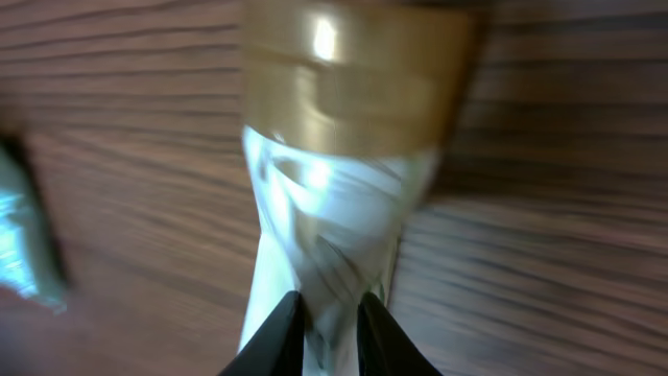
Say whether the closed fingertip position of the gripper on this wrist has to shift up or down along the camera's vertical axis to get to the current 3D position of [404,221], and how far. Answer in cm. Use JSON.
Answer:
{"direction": "up", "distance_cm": 2.2}

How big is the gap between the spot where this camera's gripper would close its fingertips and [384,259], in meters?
0.035

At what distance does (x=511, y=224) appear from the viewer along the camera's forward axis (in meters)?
0.106

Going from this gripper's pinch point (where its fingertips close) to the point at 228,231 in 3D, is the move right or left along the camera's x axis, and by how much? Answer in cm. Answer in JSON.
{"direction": "left", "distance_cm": 4.6}

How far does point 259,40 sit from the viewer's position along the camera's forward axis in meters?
0.108

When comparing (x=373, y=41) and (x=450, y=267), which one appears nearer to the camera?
(x=373, y=41)

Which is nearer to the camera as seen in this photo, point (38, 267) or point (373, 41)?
point (373, 41)

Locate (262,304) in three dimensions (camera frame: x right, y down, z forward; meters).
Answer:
(-0.032, 0.055, 0.156)

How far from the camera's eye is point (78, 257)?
0.687ft

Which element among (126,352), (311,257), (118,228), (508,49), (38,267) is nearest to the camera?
(508,49)

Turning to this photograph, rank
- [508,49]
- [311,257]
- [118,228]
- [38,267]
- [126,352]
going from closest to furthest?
[508,49]
[311,257]
[118,228]
[38,267]
[126,352]

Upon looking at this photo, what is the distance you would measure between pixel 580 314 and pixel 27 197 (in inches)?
10.57

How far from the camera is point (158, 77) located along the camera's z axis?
0.432 ft

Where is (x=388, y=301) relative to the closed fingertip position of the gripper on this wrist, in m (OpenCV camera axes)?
(0.023, 0.011, 0.041)

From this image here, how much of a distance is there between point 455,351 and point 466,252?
0.047 meters

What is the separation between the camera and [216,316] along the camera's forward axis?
182mm

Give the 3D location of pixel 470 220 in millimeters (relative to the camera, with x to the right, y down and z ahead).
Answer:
(45, 11, 110)

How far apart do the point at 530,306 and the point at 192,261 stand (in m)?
0.149

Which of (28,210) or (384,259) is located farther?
(28,210)

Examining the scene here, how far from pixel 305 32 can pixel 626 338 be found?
139mm

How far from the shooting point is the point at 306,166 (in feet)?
0.360

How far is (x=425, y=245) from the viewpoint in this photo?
12.0cm

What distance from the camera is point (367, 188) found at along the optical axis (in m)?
0.108

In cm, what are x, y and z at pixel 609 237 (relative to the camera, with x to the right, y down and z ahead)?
(8.1, 1.5, 9.7)

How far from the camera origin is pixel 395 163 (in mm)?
105

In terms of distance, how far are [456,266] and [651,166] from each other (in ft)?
0.198
